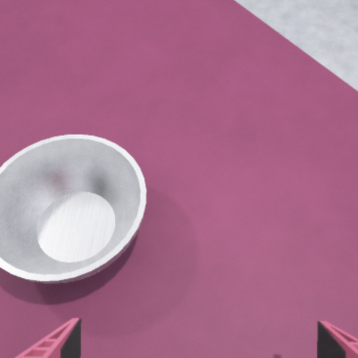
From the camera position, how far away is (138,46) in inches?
13.70

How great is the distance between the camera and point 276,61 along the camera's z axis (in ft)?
1.099

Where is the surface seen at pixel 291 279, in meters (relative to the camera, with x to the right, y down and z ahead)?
(0.065, 0.058, 0.234)

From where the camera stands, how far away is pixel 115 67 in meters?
0.334

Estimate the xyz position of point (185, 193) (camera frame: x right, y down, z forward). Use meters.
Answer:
(0.005, 0.010, 0.266)

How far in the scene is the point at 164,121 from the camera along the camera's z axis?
0.986 feet

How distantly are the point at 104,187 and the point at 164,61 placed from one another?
13.5 cm

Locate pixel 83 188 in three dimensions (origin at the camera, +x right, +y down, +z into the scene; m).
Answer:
(-0.062, 0.006, 0.264)

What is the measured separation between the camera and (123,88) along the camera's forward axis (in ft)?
1.051

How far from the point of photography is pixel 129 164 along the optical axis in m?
0.239

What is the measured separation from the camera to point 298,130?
0.293 metres

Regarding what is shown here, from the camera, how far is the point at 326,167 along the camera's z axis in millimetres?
276

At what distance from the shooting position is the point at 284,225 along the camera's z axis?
9.95 inches
